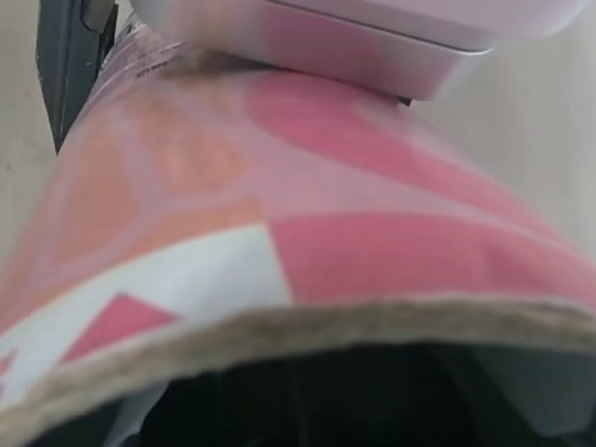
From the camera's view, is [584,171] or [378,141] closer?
[378,141]

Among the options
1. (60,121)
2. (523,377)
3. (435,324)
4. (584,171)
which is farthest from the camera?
(584,171)

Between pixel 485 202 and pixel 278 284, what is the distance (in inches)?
1.16

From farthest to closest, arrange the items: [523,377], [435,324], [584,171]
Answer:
[584,171]
[523,377]
[435,324]

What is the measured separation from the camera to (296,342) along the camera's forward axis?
0.04 metres

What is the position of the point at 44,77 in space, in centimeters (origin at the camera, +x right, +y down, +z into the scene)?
(-5.3, -3.1, 12.0)

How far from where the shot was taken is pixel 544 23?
7.0 centimetres

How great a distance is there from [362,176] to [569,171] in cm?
23.1

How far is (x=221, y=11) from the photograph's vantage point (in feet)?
0.23

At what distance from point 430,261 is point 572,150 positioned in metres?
0.24

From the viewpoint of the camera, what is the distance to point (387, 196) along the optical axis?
0.05 metres

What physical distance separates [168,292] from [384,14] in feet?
0.14

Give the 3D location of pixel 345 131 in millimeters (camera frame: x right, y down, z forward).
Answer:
(5, -10, 67)

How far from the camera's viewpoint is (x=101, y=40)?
0.387ft

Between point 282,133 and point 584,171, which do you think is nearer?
point 282,133

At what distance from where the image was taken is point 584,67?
0.28 metres

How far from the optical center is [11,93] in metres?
0.16

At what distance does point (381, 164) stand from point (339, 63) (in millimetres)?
21

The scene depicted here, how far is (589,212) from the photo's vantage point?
264 millimetres

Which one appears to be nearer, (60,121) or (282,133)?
(282,133)

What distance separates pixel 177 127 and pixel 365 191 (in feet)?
0.08

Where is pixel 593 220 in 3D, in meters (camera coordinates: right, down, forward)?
(0.122, -0.002, 0.264)

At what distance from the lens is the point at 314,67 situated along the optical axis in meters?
0.08
